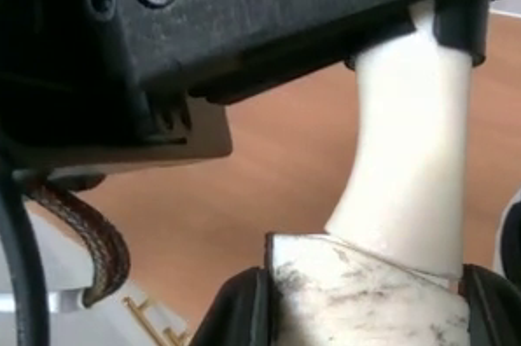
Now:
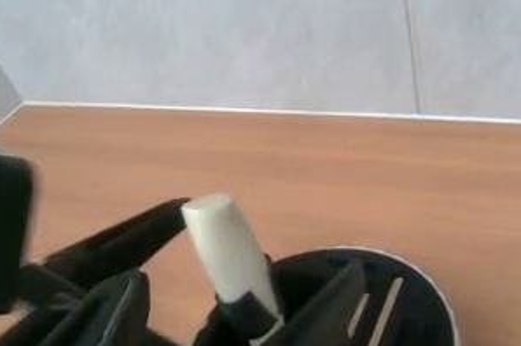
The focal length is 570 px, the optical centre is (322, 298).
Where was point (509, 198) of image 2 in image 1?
out of view
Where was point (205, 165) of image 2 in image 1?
hidden
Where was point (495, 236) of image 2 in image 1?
out of view
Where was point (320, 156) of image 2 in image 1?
out of view
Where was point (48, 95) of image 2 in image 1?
out of view
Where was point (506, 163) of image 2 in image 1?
out of view
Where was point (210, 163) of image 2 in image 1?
hidden
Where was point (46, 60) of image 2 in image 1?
out of view
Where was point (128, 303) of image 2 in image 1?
on the gripper
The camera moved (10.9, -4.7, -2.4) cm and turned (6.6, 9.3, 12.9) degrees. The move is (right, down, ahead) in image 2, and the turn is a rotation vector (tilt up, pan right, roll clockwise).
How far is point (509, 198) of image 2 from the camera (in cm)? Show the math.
In image 1: out of view, so can't triangulate
Depth ≈ 61.0 cm
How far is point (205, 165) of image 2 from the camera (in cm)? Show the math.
In image 1: hidden, so can't triangulate
Depth ≈ 80.7 cm
